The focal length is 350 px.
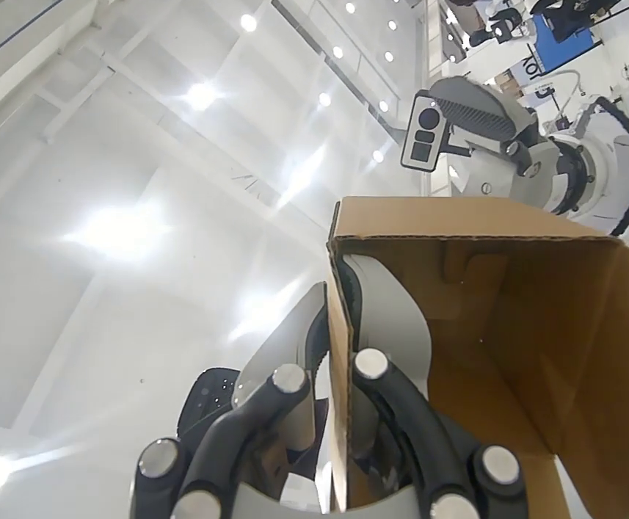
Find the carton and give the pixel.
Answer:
(536,321)

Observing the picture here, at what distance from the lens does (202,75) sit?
15.634 ft

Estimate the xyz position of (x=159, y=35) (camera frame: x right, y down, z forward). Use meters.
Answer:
(-1.951, -2.871, 4.607)

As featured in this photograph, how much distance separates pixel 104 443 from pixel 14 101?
3900mm

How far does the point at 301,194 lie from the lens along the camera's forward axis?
5133mm

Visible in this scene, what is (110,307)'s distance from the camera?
3.991 meters

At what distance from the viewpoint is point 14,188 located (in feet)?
12.615

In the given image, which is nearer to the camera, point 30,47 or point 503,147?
point 503,147

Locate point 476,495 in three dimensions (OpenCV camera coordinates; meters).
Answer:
(0.032, 0.046, 0.064)

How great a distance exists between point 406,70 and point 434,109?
7.277 m

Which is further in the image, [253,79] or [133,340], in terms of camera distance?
[253,79]

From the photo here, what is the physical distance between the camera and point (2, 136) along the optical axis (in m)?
3.872

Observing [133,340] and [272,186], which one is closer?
[133,340]

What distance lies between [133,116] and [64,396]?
3351 mm

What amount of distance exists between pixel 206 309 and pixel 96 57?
335.4 cm

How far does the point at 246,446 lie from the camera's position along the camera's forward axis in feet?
0.240

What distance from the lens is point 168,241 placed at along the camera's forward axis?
4.305 m

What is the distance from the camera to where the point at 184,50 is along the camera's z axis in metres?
4.713
